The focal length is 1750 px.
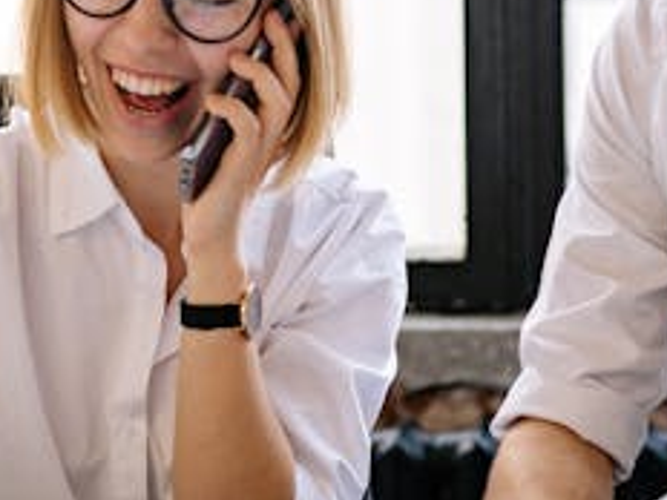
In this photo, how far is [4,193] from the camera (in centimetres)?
162

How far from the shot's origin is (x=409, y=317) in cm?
235

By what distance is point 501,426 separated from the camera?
4.87 feet

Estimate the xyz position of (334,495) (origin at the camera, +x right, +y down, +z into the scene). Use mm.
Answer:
(1, 221, 1565)

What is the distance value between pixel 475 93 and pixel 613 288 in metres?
0.88

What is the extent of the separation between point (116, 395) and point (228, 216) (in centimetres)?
20

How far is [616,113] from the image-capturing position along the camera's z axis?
5.01 feet

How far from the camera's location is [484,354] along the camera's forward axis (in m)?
2.26

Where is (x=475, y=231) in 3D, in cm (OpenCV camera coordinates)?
(19, -2, 234)

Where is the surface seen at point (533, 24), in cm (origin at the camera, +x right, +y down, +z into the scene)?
(26, -30, 231)

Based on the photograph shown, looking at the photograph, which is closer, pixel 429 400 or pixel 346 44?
pixel 346 44

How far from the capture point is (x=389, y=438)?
2210mm

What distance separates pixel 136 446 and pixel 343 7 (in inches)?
18.2

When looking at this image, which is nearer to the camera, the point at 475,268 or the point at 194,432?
the point at 194,432

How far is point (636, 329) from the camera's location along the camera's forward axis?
58.5 inches

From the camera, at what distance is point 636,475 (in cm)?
214

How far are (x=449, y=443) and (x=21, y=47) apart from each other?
0.83 m

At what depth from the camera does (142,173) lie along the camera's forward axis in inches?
66.2

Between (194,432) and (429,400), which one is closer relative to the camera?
(194,432)

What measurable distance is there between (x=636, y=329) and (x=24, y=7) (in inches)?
25.2

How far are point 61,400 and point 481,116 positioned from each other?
91 centimetres
